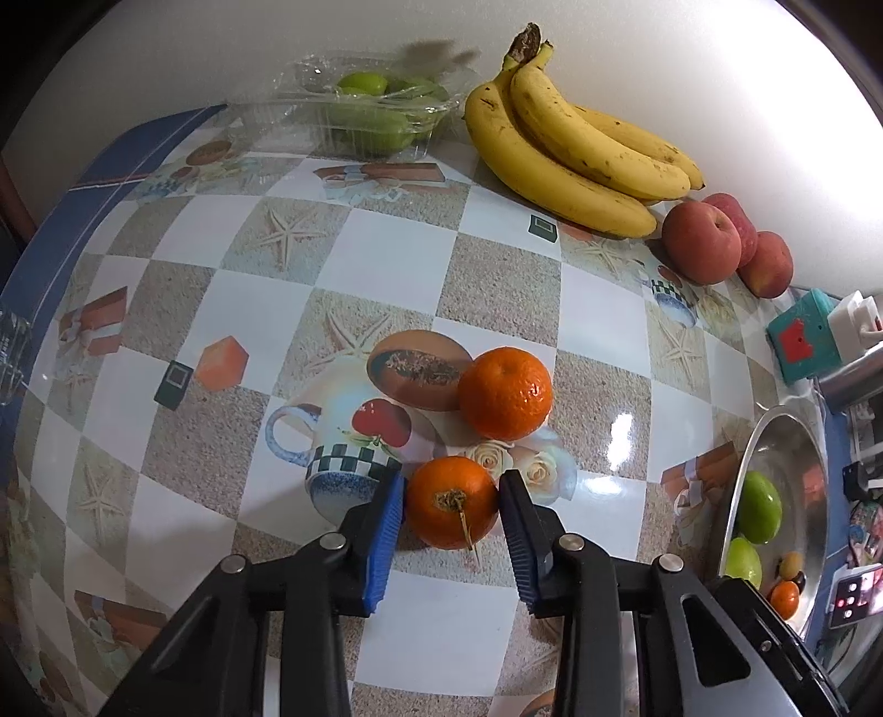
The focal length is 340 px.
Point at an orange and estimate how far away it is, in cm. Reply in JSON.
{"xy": [504, 394], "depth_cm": 13.0}
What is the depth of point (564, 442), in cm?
16.1
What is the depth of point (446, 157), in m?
0.226
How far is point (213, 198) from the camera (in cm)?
17.4
